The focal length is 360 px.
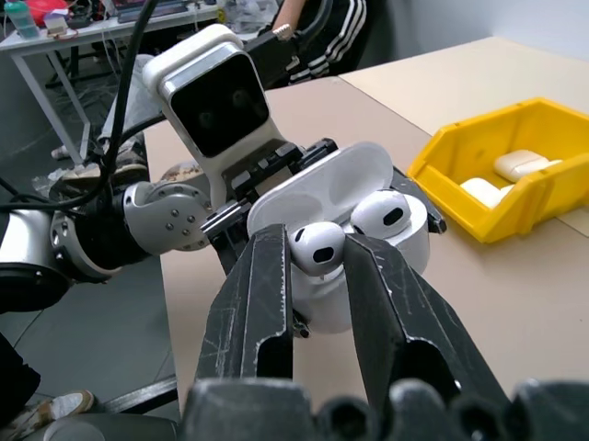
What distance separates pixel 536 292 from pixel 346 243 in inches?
10.18

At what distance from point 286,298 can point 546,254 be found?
0.328m

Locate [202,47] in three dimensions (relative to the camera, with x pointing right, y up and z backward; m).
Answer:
(-0.036, 0.072, -0.150)

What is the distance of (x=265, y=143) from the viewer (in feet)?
0.595

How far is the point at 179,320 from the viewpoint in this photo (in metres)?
0.313

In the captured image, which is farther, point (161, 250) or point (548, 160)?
point (548, 160)

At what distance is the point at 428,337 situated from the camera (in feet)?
0.199

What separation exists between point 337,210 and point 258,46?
0.095 metres

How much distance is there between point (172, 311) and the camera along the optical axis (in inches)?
12.62

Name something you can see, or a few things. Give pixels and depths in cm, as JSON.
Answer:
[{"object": "earbuds", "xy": [319, 246], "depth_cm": 10.4}]

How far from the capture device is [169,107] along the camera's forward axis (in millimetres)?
149

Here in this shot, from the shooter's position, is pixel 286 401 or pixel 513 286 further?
pixel 513 286

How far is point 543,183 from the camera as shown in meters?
0.284

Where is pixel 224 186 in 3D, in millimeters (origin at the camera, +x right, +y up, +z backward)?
(-34, 18, -188)

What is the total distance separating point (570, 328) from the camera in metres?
0.259

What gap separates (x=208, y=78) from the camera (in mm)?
146

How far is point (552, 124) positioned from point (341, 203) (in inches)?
15.13

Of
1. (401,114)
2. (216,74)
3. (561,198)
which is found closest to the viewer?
(216,74)
